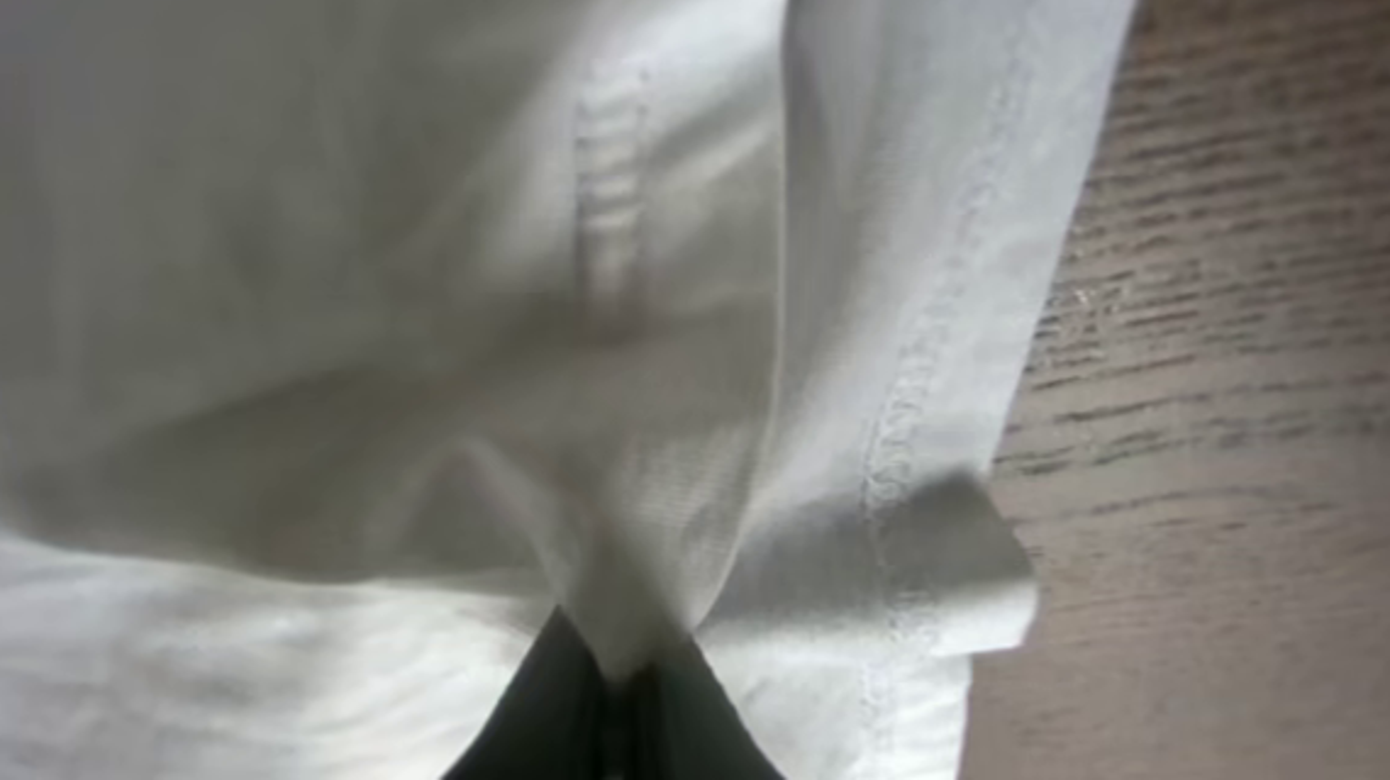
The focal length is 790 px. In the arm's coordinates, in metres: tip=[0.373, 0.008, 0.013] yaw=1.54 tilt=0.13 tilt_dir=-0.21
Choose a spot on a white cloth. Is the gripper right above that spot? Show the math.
White cloth: pixel (452, 244)
Where the gripper would land: (616, 549)
Error right in the picture ≈ -0.019 m
Error up in the picture ≈ 0.040 m
Picture right, in the arm's axes = (cos(yaw), sin(yaw)) = (cos(1.54), sin(1.54)) = (0.031, 1.000)
Picture up, in the arm's axes = (-sin(yaw), cos(yaw)) = (-1.000, 0.031)
Move = error right * picture right + error up * picture up = -0.019 * (0.031, 1.000) + 0.040 * (-1.000, 0.031) = (-0.041, -0.018) m
Goal = tip + move = (0.373, 0.008) + (-0.041, -0.018) = (0.332, -0.010) m
Length of the move = sqrt((-0.041)^2 + (-0.018)^2) = 0.045 m
Lined up (within 0.02 m)? 0.045 >= 0.02, so no
